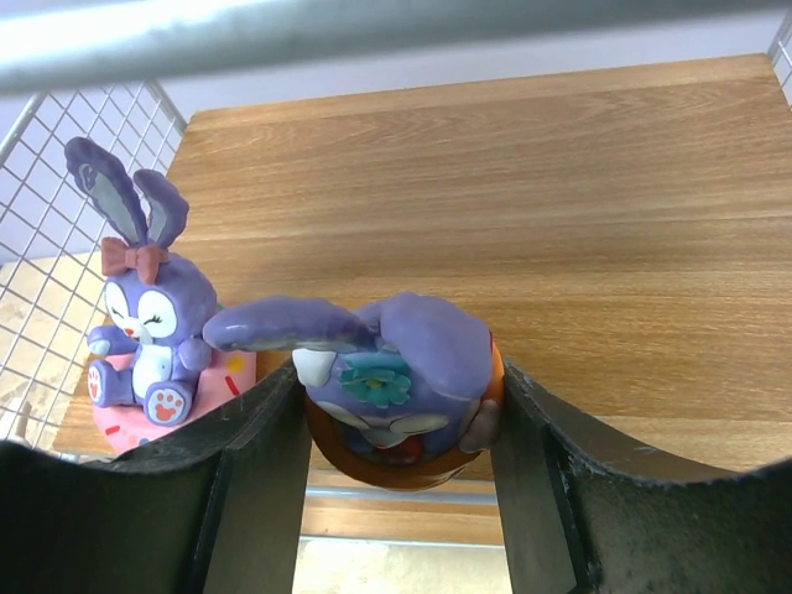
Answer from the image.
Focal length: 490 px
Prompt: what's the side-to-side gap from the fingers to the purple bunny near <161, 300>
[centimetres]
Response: I'd say 8 centimetres left.

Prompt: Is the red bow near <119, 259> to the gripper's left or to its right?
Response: Left for the red bow near <119, 259>.

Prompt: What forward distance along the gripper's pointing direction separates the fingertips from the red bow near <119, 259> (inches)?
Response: The red bow near <119, 259>: 1 inch.

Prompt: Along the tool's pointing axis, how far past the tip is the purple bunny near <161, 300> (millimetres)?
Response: Around 17 millimetres to go.

